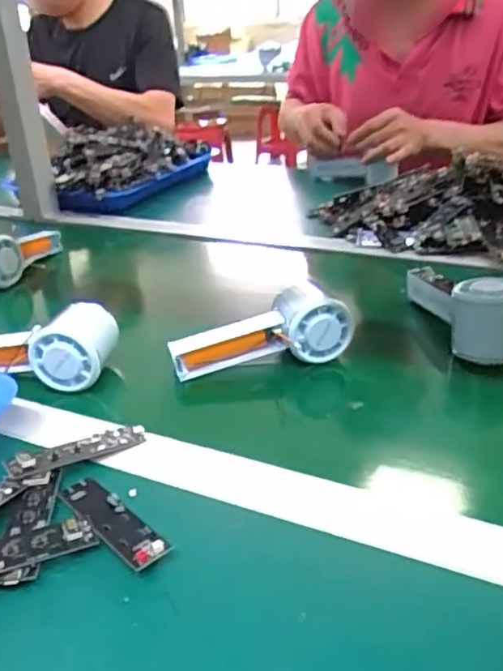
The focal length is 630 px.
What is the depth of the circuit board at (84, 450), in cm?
41.7
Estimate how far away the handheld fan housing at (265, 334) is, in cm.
53.7
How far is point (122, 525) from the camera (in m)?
0.361
